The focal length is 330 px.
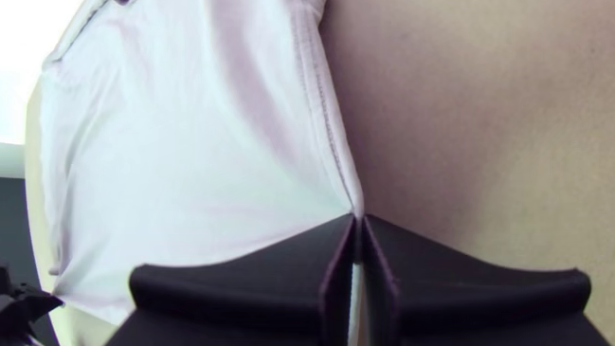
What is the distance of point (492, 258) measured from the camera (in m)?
0.132

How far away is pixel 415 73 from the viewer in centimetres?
14.8

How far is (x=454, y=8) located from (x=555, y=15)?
0.177 ft

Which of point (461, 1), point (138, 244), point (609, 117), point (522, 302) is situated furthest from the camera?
point (138, 244)

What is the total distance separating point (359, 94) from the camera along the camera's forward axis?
0.537ft

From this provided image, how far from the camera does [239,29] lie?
175 mm

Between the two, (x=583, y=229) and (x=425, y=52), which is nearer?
(x=583, y=229)

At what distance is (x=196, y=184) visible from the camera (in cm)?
22.0

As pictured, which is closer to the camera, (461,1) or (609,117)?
(609,117)

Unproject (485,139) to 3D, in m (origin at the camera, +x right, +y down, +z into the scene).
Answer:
(0.081, -0.014, 0.133)

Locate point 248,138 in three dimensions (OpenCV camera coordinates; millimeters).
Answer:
(-33, -18, 178)

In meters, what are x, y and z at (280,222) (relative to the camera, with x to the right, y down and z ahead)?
(-0.015, 0.027, 0.174)

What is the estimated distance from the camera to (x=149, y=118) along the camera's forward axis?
0.855 feet

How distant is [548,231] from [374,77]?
11.6 cm

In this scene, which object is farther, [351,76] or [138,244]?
[138,244]

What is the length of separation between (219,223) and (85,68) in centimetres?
34.8

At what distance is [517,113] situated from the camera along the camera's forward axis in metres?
0.124

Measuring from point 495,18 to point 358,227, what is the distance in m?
0.121

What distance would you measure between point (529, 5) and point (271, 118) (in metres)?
0.144

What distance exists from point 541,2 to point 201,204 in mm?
237

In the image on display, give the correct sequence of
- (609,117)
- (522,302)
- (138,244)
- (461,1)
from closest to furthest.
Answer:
(522,302)
(609,117)
(461,1)
(138,244)

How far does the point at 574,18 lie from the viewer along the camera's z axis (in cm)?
10.4

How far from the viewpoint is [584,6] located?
3.94 inches
